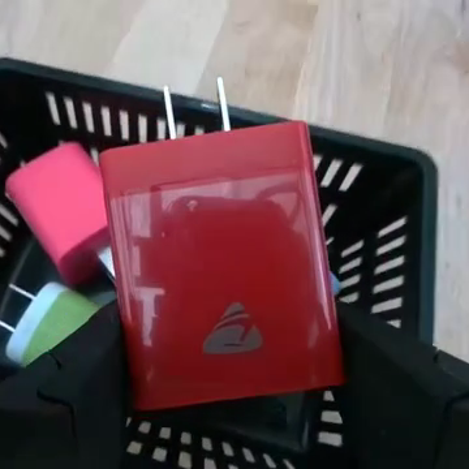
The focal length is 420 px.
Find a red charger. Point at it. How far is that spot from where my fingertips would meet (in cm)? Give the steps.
Where the fingertips would meet: at (225, 312), depth ≈ 11.0 cm
Red charger: at (227, 306), depth ≈ 8.2 cm
Forward = object depth - fingertip depth = 8.2 - 11.0 = -2.8 cm
Right of the fingertips ≈ -0.2 cm
Down from the fingertips ≈ -0.6 cm
Distance = sqrt(forward^2 + right^2 + down^2) = sqrt((-2.8)^2 + (-0.2)^2 + (-0.6)^2) = 2.9 cm
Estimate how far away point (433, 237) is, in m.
0.12
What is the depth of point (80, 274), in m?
0.15
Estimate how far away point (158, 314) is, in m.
0.08
